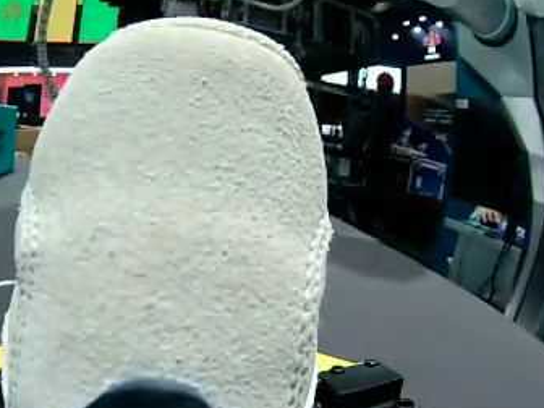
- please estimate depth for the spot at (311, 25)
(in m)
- About 2.415 m.
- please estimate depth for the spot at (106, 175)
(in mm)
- I'd estimate 52 mm.
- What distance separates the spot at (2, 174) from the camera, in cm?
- About 50.4 cm from the camera.
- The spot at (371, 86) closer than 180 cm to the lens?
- no
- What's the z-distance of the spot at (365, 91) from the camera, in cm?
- 281.4 cm.
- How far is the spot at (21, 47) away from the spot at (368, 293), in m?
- About 5.578 m apart.
